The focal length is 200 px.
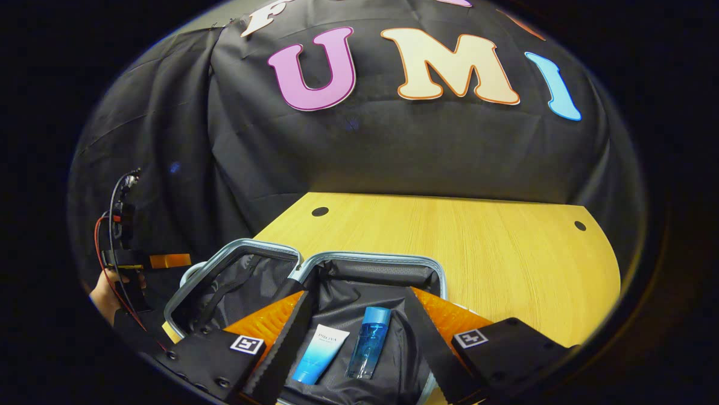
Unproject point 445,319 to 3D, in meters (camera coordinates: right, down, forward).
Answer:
(0.054, 0.081, 0.090)

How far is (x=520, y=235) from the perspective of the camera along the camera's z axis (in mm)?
392

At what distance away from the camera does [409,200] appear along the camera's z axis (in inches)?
24.89

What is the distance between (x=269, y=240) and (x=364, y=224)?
0.28m

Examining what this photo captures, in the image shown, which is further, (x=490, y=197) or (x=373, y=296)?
(x=490, y=197)

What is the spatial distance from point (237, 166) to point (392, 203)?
693 mm

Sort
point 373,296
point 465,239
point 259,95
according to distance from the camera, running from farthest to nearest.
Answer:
1. point 259,95
2. point 465,239
3. point 373,296

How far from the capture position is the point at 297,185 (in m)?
0.75

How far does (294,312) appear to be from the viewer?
10.6 cm

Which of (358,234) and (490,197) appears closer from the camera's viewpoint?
(358,234)

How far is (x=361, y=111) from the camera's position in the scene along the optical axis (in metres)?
0.53

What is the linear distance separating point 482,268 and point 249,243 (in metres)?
0.54

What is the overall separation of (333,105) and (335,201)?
1.224ft

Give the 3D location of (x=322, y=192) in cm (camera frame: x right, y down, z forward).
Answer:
(-14.4, -4.6, 74.4)

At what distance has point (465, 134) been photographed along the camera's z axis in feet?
1.58

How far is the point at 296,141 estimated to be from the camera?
2.088ft

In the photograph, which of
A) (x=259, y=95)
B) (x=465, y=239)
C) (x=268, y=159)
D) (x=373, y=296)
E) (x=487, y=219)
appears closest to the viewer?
(x=373, y=296)

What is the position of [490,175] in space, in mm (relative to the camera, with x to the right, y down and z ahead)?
(428, -104, 525)

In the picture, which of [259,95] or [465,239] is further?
[259,95]

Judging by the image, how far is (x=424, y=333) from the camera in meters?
0.08

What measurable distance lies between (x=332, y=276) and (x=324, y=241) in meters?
0.15

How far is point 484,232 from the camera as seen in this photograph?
438mm

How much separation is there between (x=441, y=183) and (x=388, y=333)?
519 mm
